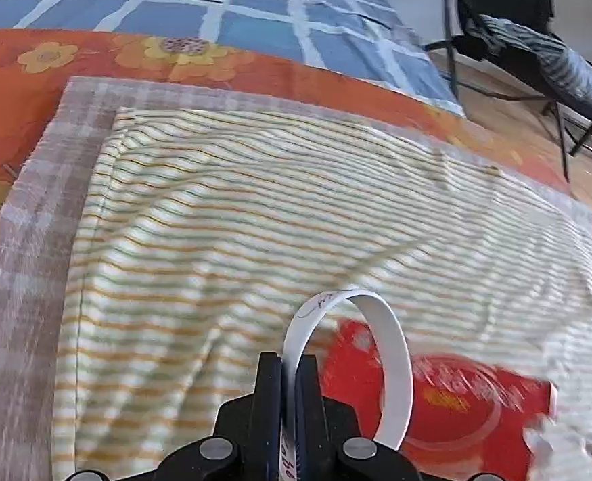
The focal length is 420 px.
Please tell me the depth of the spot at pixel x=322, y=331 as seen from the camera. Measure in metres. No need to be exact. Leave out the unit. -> 0.24
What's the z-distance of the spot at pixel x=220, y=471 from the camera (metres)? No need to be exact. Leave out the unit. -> 0.07
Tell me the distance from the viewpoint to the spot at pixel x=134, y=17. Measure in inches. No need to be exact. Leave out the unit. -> 21
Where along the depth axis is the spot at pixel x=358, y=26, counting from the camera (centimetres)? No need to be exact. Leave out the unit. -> 72
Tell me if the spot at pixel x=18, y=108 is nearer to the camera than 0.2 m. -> no
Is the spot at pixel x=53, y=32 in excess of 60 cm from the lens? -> no
